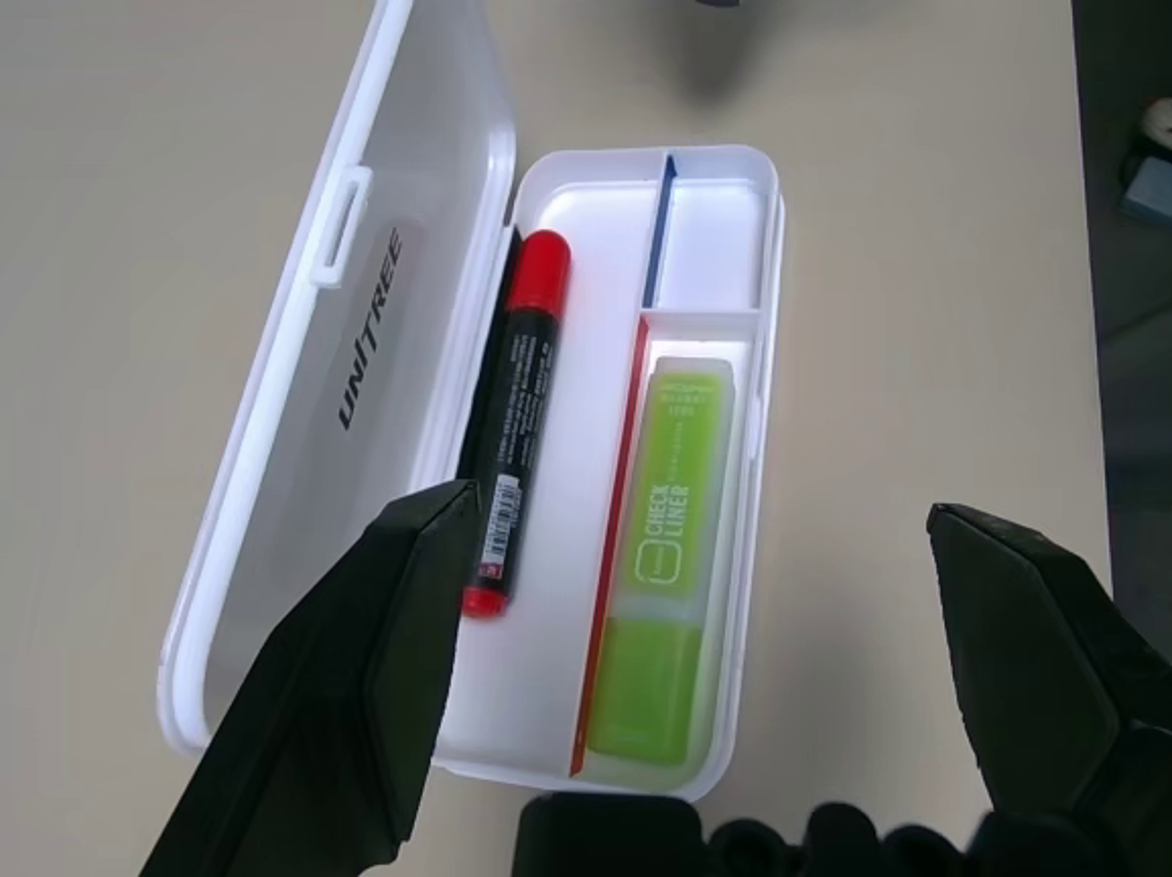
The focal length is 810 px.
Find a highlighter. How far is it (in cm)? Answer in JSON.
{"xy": [646, 670], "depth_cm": 20.1}
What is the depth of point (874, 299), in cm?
24.0
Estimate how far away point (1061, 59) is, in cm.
25.6
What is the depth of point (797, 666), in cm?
20.5
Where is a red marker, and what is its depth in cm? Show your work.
Pixel: (535, 305)
Endpoints: (485, 419), (541, 429)
Apparent span = √((541 − 485)² + (429 − 419)²) = 57 px
True span ≈ 1.6 cm
Distance = focal length × true span / apparent span = 810 × 1.6 / 57 = 22.7 cm
